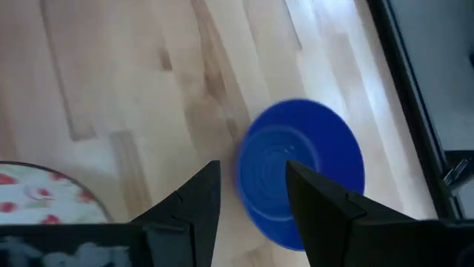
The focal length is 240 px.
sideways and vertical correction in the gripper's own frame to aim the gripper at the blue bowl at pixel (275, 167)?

right by 2.7 centimetres, then down by 5.4 centimetres

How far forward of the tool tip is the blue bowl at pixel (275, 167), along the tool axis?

roughly 10.8 centimetres

